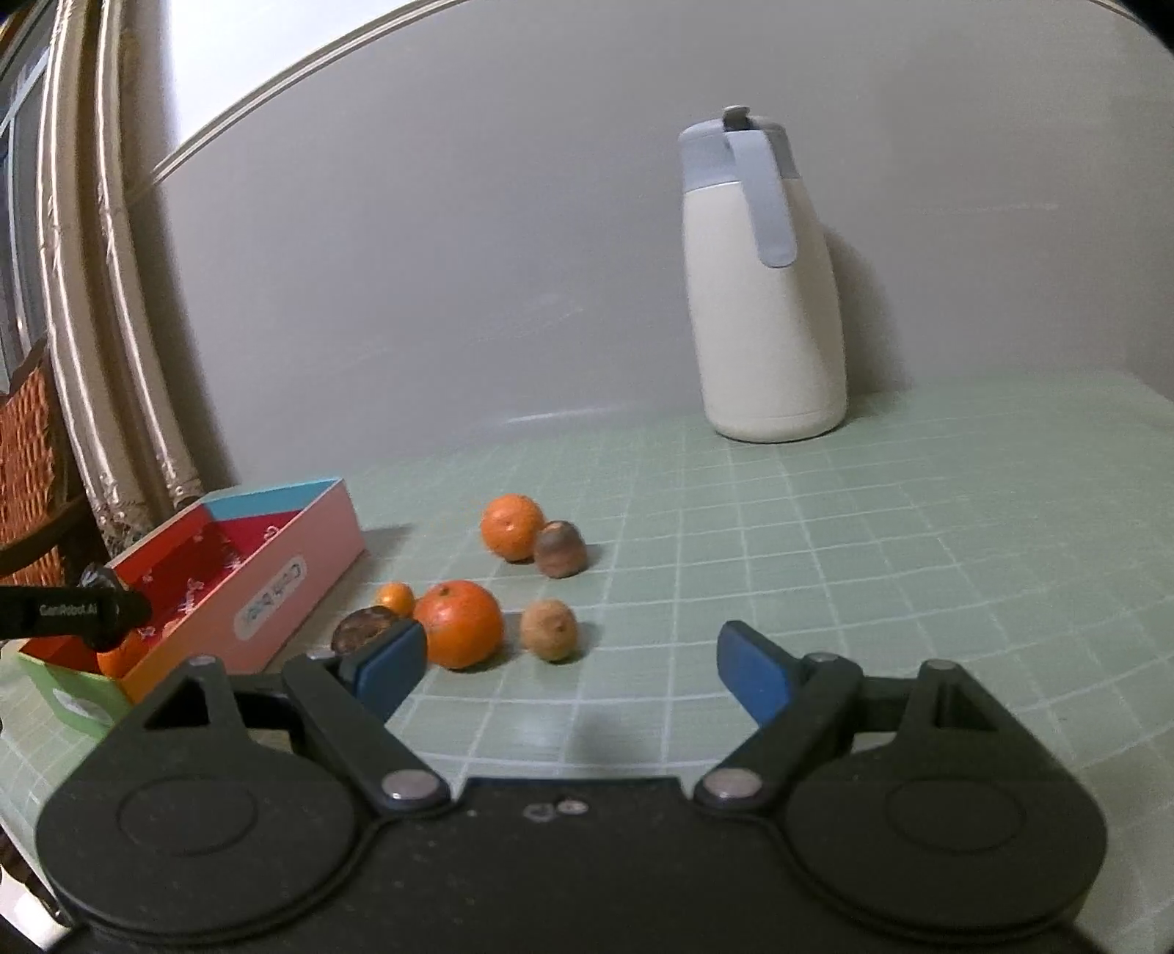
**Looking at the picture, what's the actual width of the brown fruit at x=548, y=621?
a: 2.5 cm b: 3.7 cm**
a: 2.5 cm

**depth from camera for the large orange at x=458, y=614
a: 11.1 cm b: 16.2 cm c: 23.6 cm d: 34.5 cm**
c: 23.6 cm

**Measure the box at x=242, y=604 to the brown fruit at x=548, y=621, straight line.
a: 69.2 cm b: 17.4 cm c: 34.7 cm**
b: 17.4 cm

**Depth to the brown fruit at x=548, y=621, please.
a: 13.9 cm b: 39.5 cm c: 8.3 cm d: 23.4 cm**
d: 23.4 cm

